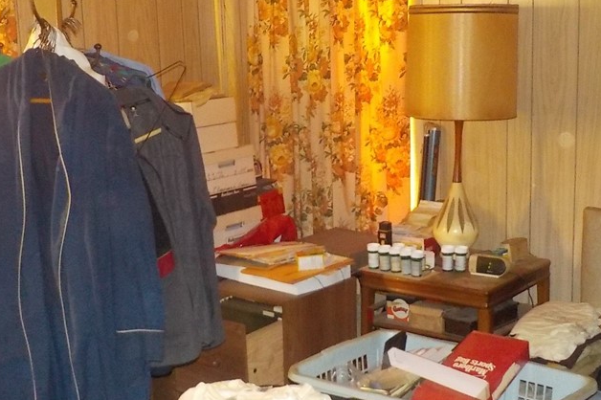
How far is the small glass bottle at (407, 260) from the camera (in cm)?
315.2
